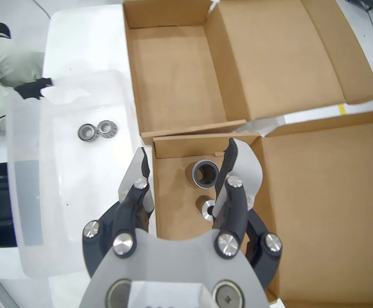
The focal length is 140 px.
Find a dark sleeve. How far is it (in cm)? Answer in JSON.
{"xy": [206, 174], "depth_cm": 27.6}
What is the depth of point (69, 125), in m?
0.30
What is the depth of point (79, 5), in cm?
99.1
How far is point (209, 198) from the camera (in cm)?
28.1
